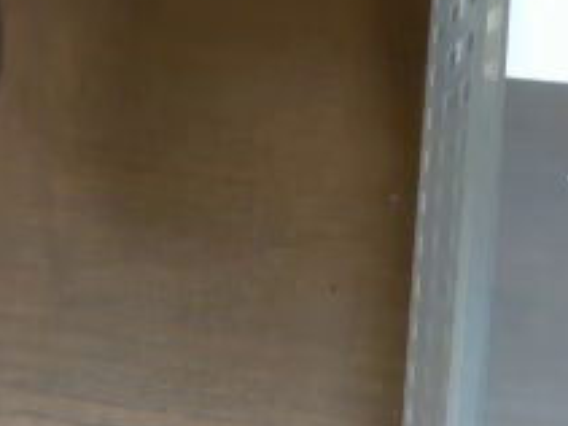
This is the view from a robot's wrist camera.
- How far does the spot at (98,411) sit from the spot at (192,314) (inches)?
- around 1.7 inches
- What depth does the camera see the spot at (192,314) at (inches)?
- around 11.2 inches
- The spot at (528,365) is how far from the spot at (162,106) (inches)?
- around 5.9 inches
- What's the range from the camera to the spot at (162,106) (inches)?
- around 11.3 inches
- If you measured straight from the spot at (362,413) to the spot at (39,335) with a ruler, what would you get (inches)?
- around 4.3 inches
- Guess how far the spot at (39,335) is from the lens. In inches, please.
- around 10.9 inches
